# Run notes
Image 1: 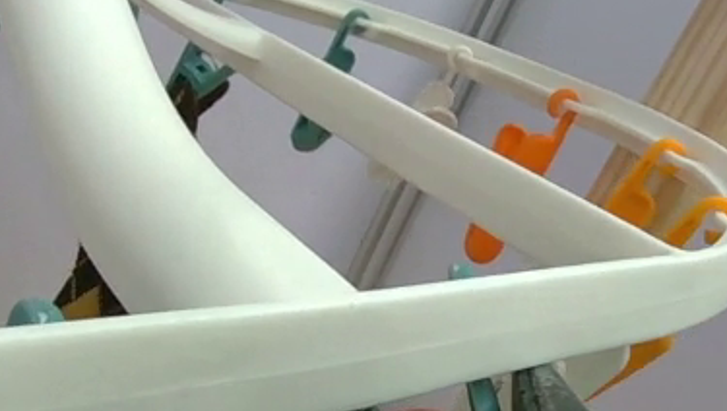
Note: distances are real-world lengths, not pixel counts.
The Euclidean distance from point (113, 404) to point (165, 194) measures 4.9 cm.
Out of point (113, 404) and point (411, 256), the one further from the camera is point (411, 256).
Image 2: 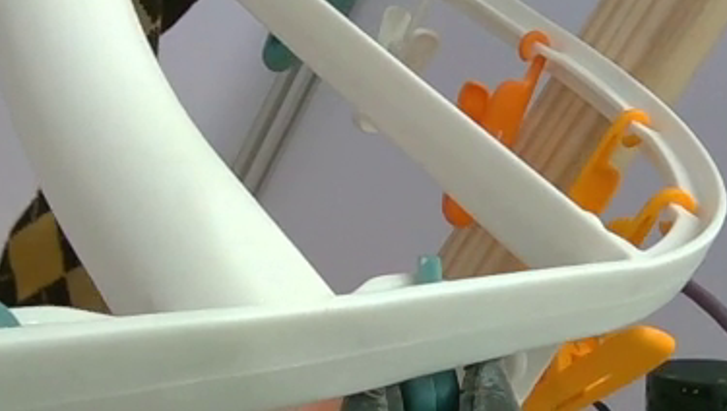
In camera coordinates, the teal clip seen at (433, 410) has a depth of 12.5 cm.
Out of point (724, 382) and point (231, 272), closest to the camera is point (231, 272).
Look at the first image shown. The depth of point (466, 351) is 12.1 cm.
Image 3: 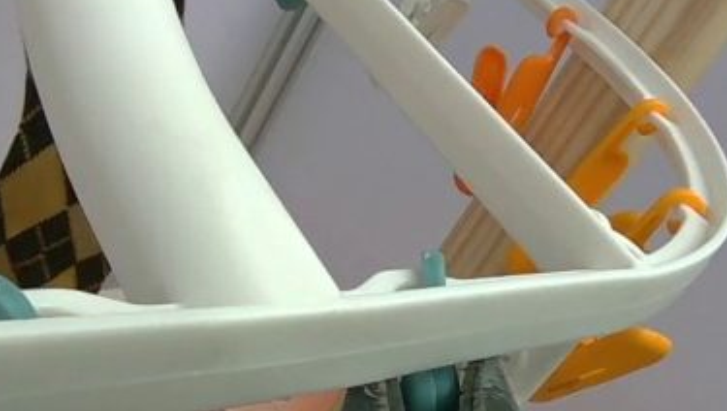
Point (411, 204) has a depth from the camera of 80.0 cm.
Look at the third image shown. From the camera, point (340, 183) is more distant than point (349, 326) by 72.9 cm.
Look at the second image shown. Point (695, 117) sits 64.7 cm from the camera.
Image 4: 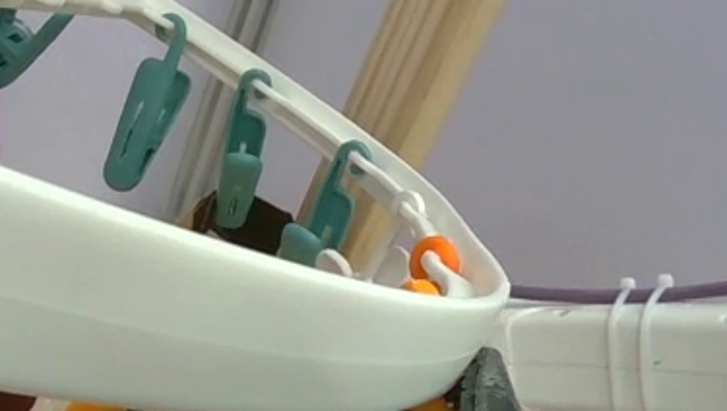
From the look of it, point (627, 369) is 38.3 cm from the camera.
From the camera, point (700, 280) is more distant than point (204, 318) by 57.1 cm.
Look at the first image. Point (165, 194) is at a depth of 13.9 cm.
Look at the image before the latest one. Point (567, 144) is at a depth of 27.0 cm.
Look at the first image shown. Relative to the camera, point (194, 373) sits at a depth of 10.0 cm.
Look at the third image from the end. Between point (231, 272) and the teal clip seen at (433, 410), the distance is 3.7 cm.
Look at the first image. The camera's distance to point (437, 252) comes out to 87.3 cm.
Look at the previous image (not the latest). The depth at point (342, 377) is 11.7 cm.
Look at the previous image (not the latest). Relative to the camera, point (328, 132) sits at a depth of 84.6 cm.
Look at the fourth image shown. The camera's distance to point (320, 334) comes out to 9.7 cm.
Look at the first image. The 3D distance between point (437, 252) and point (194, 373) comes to 78.0 cm.
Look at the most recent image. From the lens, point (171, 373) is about 8.5 cm away.
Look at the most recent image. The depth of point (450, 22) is 32.8 cm.
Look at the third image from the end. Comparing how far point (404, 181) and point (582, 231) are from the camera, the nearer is point (582, 231).
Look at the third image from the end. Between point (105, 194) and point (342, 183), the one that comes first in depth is point (105, 194).
